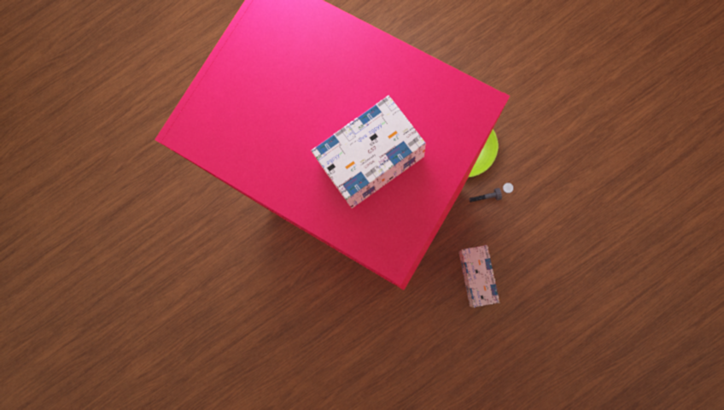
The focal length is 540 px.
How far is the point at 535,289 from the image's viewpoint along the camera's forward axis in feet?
4.134

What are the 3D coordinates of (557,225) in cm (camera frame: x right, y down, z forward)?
(46.4, 4.8, 128.0)

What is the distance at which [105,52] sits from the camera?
1.454 meters

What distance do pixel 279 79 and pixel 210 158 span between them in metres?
0.141

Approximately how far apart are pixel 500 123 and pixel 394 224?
2.453 feet

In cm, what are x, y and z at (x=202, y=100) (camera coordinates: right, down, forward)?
(-21.7, -14.2, 73.5)

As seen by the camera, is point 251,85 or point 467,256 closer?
point 251,85

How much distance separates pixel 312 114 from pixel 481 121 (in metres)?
0.222

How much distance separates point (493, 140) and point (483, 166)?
6.9 centimetres

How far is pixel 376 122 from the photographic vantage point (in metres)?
0.642

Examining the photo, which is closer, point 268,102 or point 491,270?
point 268,102

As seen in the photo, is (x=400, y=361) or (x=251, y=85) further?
(x=400, y=361)

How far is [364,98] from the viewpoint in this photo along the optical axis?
0.717 m

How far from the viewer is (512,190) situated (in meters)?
1.301

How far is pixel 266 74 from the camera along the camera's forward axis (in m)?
0.734

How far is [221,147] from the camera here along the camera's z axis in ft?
2.369

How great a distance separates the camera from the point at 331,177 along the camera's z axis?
63.6 cm
